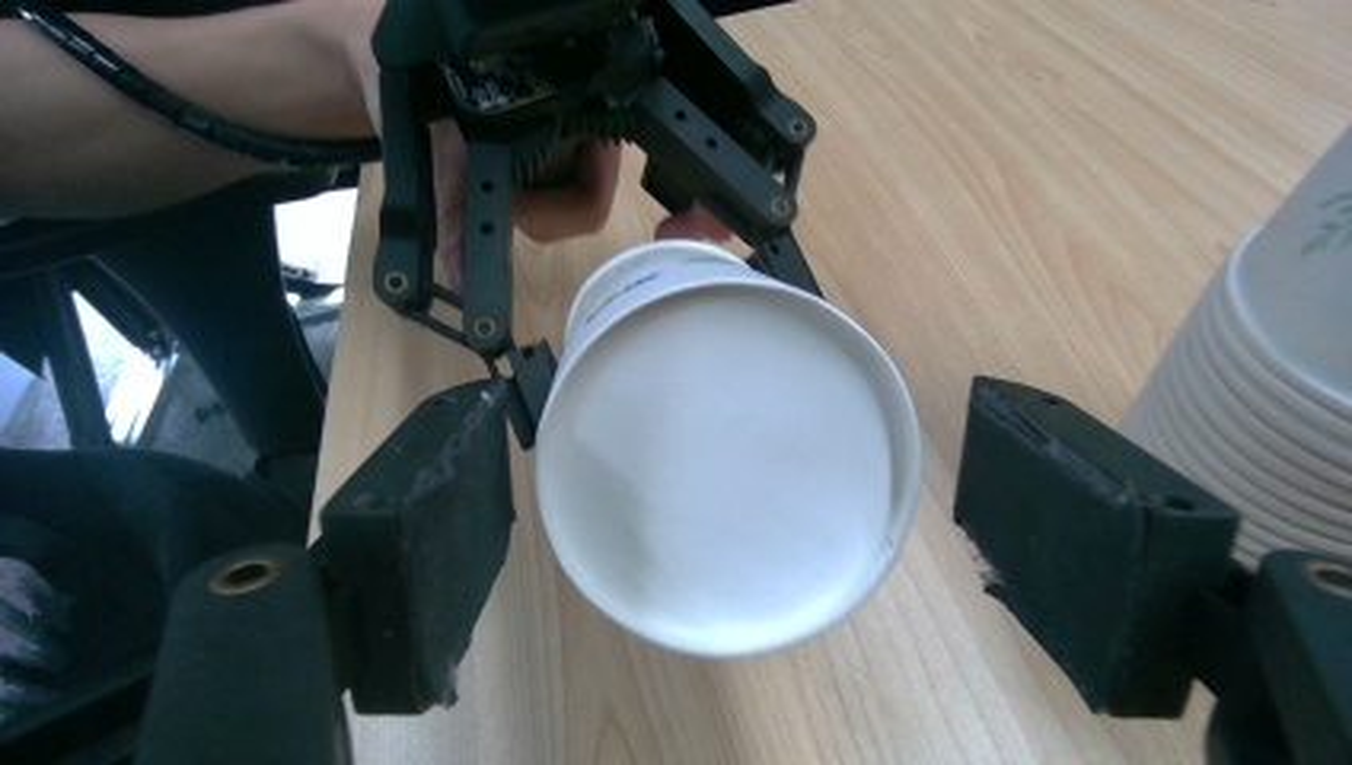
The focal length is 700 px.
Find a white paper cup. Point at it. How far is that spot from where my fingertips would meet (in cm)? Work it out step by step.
Where the fingertips would meet: at (729, 422), depth ≈ 11.2 cm
White paper cup: at (728, 438), depth ≈ 8.9 cm
Ahead = object depth − fingertip depth = 8.9 − 11.2 = -2.3 cm
Right of the fingertips ≈ -0.2 cm
Down from the fingertips ≈ 0.1 cm
Straight-line distance = √(ahead² + right² + down²) = √((-2.3)² + (-0.2)² + 0.1²) = 2.3 cm
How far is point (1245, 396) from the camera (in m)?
0.147
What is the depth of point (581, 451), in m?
0.090
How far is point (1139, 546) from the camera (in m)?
0.064
